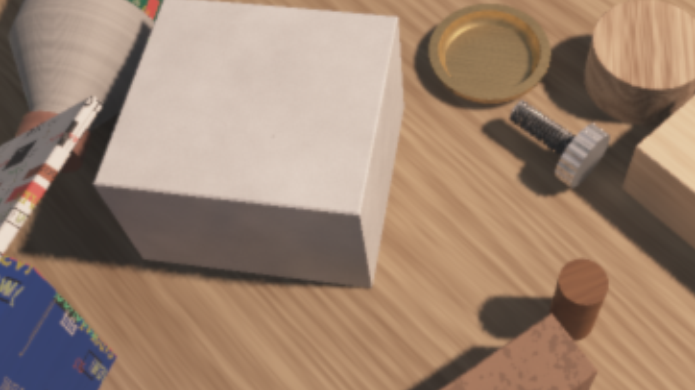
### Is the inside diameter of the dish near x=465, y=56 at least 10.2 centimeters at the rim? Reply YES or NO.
NO

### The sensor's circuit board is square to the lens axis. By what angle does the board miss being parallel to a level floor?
29 degrees

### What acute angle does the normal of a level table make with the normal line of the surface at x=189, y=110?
0 degrees

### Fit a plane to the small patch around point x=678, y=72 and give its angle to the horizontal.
1 degree

